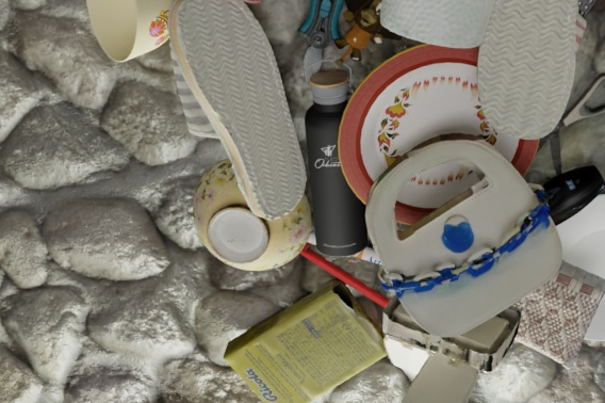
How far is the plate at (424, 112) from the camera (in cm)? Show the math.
Edge pixels: (338, 144), (538, 146)
Actual span parallel to the image plane ≈ 22.2 cm
Span in the image = √((538 - 338)² + (146 - 144)²) = 200 px
Focal length ≈ 980 px
Distance = focal length · actual span / span in the image = 980 · 22.2 / 200 = 108.8 cm
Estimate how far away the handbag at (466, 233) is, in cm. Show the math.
Edge pixels: (407, 153), (509, 308)
Actual span parallel to the image plane ≈ 19.9 cm
Span in the image = √((509 - 407)² + (308 - 153)²) = 186 px
Distance = focal length · actual span / span in the image = 980 · 19.9 / 186 = 104.8 cm
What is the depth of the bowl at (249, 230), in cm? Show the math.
Edge pixels: (195, 192), (307, 244)
Actual span parallel to the image plane ≈ 14.2 cm
Span in the image = √((307 - 195)² + (244 - 192)²) = 123 px
Distance = focal length · actual span / span in the image = 980 · 14.2 / 123 = 113.1 cm
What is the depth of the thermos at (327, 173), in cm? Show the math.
Edge pixels: (321, 68), (342, 256)
Actual span parallel to the image plane ≈ 21.3 cm
Span in the image = √((342 - 321)² + (256 - 68)²) = 189 px
Distance = focal length · actual span / span in the image = 980 · 21.3 / 189 = 110.4 cm
